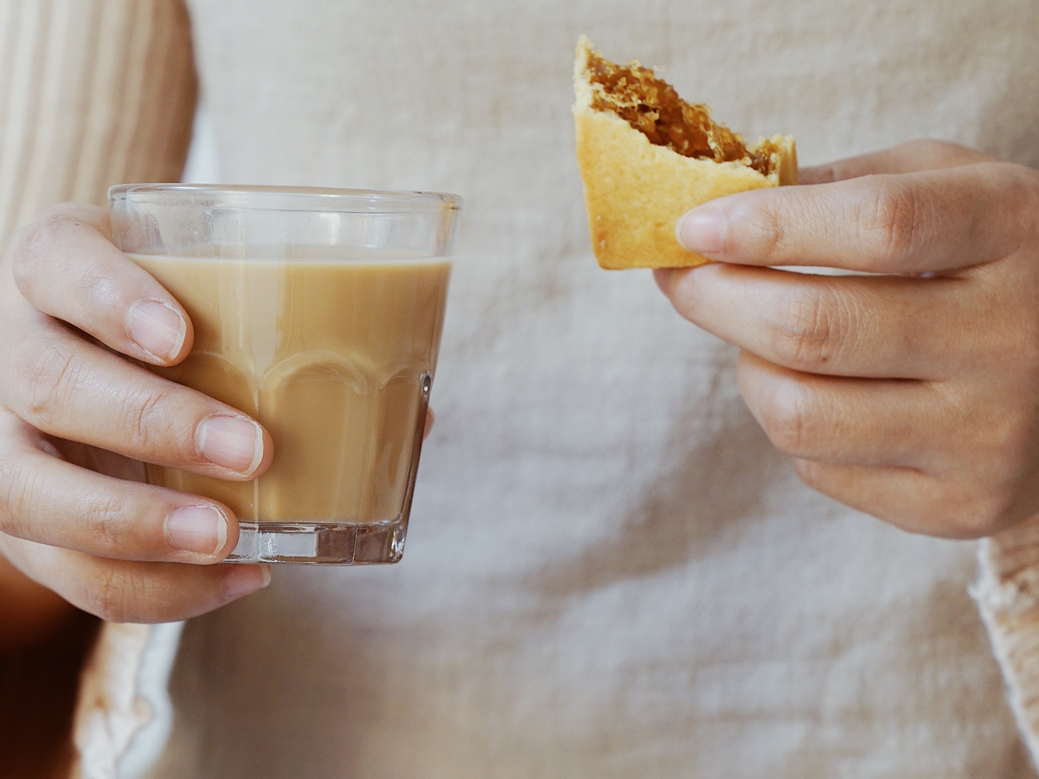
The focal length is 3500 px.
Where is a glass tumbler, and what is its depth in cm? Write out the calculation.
Pixel: (303, 346)
Edges: (257, 187), (365, 557)
Span in pixels = √((365 − 257)² + (557 − 187)²) = 385 px
Real span ≈ 8.7 cm
Depth = focal length × real span / span in pixels = 3500 × 8.7 / 385 = 79.1 cm
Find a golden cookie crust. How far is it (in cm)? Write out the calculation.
Pixel: (656, 161)
Edges: (573, 98), (710, 201)
Span in pixels = √((710 − 573)² + (201 − 98)²) = 171 px
Real span ≈ 4.0 cm
Depth = focal length × real span / span in pixels = 3500 × 4.0 / 171 = 81.9 cm
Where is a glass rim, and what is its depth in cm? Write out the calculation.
Pixel: (301, 194)
Edges: (109, 194), (461, 199)
Span in pixels = √((461 − 109)² + (199 − 194)²) = 352 px
Real span ≈ 7.7 cm
Depth = focal length × real span / span in pixels = 3500 × 7.7 / 352 = 76.6 cm
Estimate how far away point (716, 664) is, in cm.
105.7
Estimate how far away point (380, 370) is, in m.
0.798
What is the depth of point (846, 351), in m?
0.804
